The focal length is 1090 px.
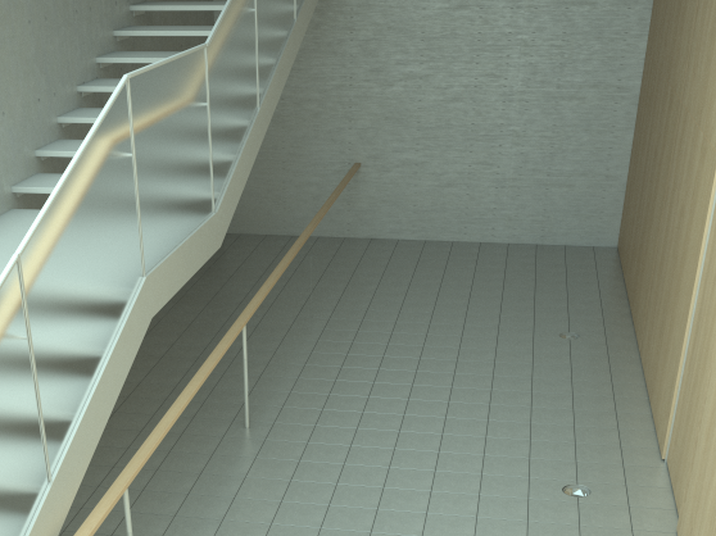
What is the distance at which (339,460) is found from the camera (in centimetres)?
777

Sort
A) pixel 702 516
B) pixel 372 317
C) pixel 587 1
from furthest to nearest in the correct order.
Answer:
1. pixel 587 1
2. pixel 372 317
3. pixel 702 516

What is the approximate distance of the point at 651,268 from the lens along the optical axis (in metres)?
9.95

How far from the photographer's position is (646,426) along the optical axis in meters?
8.44

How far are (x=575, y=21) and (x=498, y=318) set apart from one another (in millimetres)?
3703

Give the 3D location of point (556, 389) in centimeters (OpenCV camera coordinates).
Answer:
(163, 98, 916)

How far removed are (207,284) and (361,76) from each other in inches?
121

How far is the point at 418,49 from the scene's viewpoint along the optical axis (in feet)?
43.5

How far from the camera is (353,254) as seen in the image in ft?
43.1

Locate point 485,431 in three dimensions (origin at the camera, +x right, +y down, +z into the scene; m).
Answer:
(0.97, 1.20, 8.31)

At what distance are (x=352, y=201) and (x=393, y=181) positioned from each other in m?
0.54

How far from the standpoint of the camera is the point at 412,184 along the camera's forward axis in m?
13.6

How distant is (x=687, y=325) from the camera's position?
7583 mm

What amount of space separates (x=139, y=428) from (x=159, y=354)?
166cm

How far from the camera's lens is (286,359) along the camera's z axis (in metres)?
9.78

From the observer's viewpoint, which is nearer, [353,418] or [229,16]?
[229,16]

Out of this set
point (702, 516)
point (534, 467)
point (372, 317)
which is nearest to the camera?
point (702, 516)

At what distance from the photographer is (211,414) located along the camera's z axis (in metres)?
8.56

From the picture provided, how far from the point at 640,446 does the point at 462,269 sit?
473cm

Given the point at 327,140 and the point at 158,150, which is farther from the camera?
the point at 327,140

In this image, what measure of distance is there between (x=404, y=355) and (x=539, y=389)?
1318 mm

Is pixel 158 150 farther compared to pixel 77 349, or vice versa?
pixel 158 150

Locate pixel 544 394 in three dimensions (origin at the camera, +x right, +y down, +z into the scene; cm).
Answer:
(152, 101, 905)
